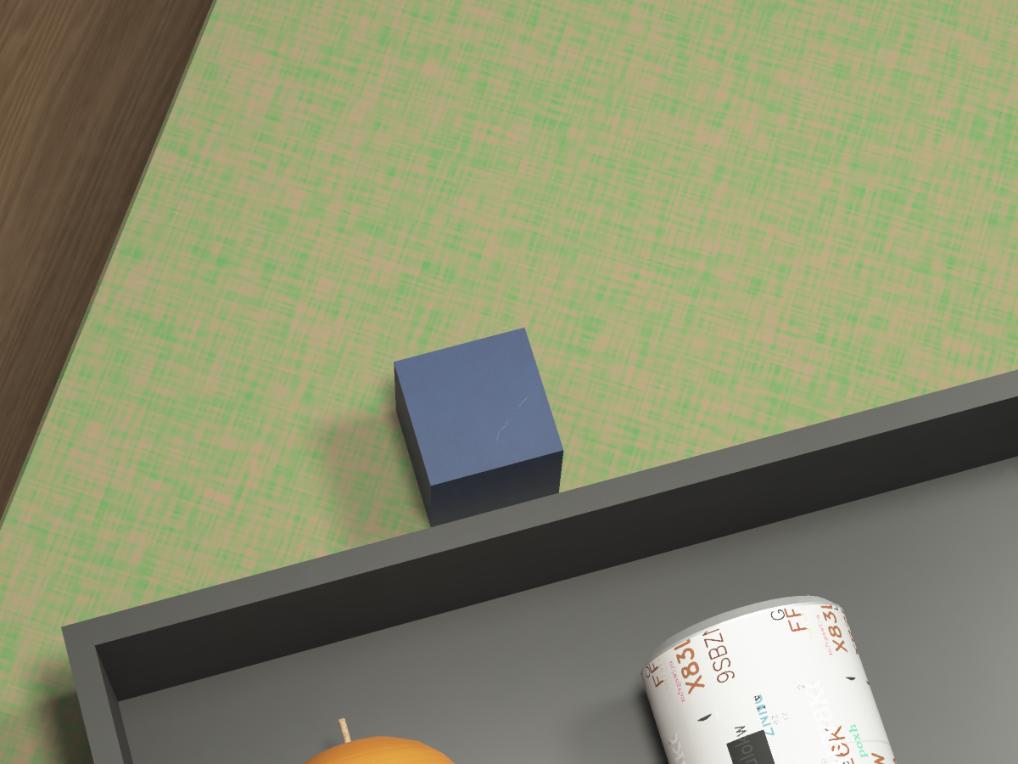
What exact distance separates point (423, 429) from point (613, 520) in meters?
0.077

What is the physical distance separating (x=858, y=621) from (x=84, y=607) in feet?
0.925

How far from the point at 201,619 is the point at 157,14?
912 mm

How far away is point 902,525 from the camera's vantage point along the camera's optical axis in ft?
3.430

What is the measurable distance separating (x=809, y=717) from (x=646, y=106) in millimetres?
280

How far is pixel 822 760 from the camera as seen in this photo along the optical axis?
93.7cm

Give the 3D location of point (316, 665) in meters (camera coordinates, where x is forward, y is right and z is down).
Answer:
(1.021, -0.070, 0.102)

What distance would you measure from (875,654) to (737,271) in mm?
159

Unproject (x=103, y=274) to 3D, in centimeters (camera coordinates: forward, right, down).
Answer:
(108.0, -15.4, -4.1)

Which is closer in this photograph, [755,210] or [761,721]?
[761,721]

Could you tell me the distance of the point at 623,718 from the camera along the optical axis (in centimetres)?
101.6

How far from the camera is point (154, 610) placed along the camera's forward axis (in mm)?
953

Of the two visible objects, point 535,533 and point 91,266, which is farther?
point 91,266

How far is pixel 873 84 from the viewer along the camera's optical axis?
111.6cm

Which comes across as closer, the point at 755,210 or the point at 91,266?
the point at 755,210

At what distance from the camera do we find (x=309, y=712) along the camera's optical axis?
3.329 ft

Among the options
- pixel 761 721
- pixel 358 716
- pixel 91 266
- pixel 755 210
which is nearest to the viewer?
pixel 761 721

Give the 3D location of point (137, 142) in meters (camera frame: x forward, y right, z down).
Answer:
(1.769, -0.232, -0.150)

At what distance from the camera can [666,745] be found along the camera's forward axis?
0.972 m

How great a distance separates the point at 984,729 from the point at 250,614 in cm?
26.8

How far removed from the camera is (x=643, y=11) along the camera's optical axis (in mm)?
1125

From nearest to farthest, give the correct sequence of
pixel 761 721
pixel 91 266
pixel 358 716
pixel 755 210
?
1. pixel 761 721
2. pixel 358 716
3. pixel 755 210
4. pixel 91 266

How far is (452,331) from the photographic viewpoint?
107.3 centimetres
